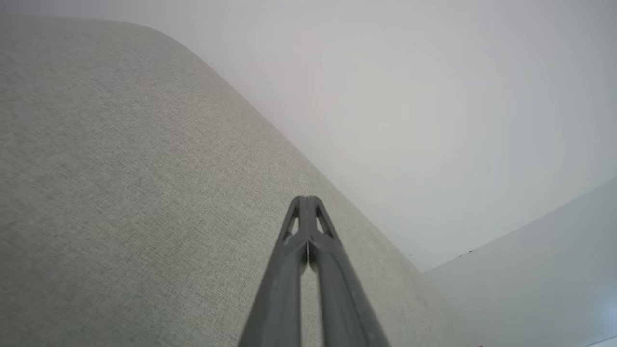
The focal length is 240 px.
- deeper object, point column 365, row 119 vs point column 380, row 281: point column 365, row 119
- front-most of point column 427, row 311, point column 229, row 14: point column 427, row 311
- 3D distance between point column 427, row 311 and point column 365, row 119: 44 cm
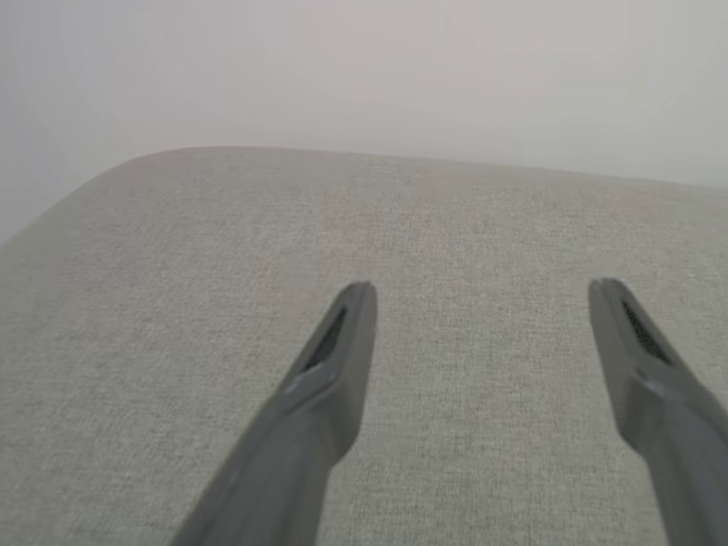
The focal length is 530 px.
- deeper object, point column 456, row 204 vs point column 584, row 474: point column 456, row 204
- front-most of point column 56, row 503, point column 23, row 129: point column 56, row 503
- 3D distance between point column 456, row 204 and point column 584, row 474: 22 cm
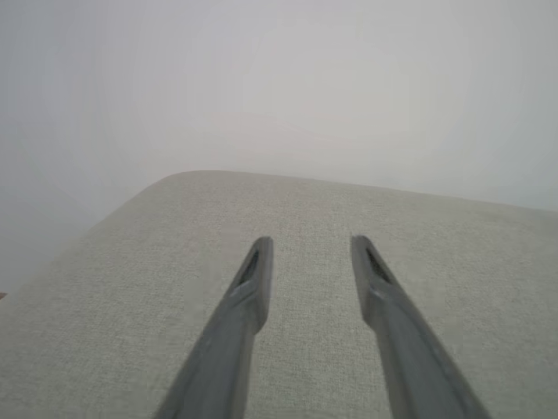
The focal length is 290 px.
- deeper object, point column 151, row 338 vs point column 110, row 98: point column 110, row 98
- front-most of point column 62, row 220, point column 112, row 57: point column 112, row 57
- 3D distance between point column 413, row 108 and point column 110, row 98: 67 cm
